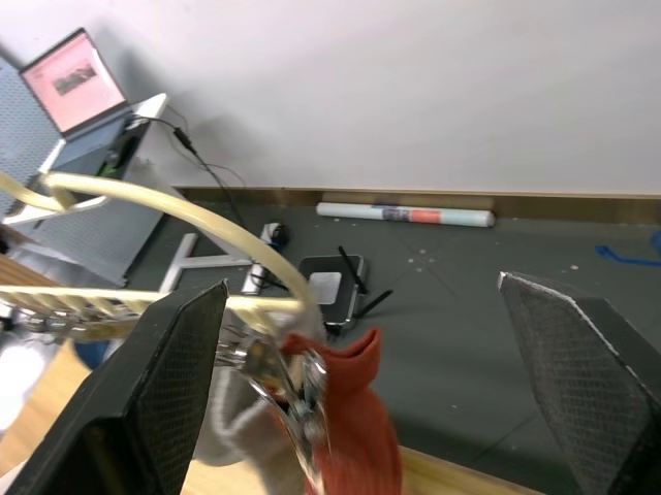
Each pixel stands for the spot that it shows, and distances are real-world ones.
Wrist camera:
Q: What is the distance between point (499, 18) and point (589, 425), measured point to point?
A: ~0.78 m
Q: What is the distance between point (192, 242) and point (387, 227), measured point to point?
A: ~0.86 m
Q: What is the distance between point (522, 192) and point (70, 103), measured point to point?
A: ~1.26 m
